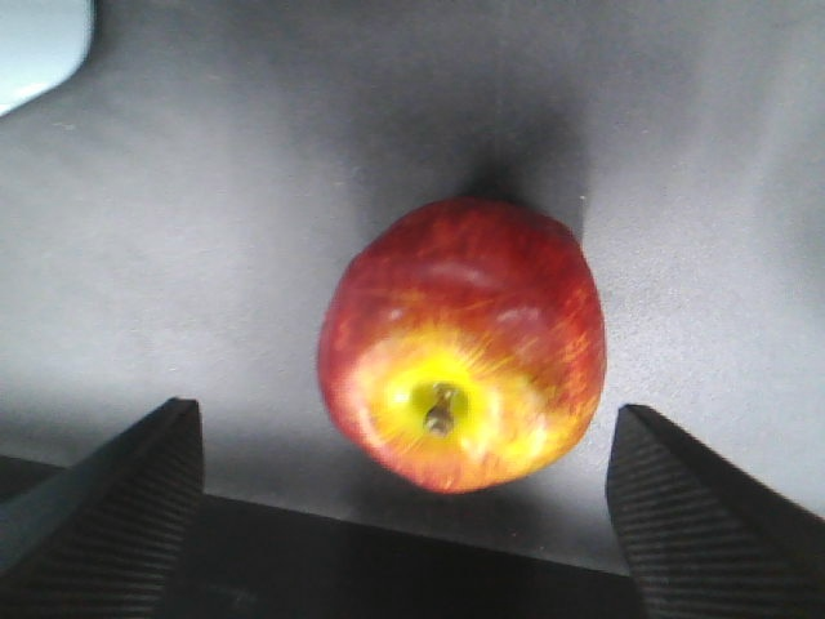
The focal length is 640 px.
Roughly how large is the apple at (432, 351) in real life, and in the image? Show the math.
Actual span ≈ 7.0 cm
Opposite edges: (318, 380), (600, 309)
Span in pixels = √((600 − 318)² + (380 − 309)²) = 291 px
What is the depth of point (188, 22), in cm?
21.0
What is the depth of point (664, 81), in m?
0.188
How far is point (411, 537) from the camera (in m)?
0.258
